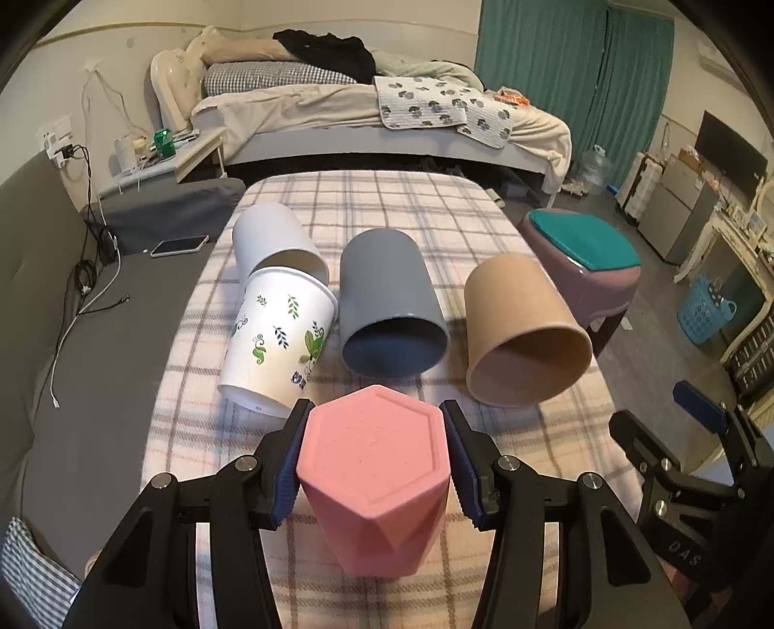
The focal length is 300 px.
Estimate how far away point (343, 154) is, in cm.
127.4
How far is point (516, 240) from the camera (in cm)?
34.6
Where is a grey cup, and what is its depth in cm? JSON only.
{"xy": [387, 300], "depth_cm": 17.0}
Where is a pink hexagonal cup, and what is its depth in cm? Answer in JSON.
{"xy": [374, 479], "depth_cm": 7.8}
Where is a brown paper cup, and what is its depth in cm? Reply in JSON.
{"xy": [523, 324], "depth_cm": 14.8}
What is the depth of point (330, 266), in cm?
28.9
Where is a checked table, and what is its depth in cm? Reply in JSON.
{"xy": [387, 203], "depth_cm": 37.8}
